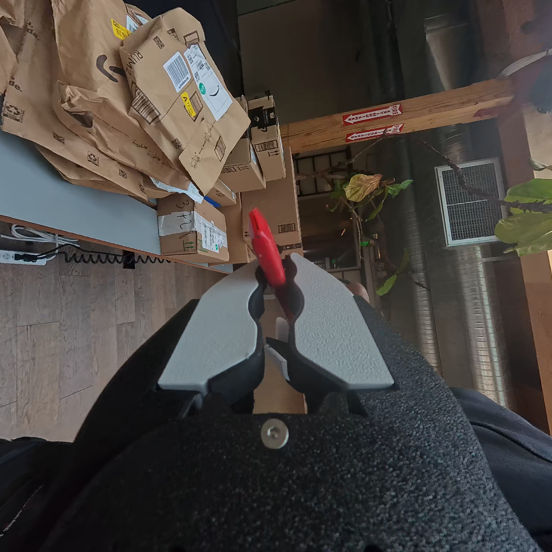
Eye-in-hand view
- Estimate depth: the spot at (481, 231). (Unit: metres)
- 1.878 metres
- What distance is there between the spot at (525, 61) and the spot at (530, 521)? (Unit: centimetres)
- 276.6 centimetres
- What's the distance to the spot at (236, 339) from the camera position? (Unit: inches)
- 3.0 inches
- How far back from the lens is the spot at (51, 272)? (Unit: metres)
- 1.114 metres
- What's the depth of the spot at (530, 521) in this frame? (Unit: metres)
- 0.195 metres
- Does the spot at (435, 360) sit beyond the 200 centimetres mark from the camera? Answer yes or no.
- yes
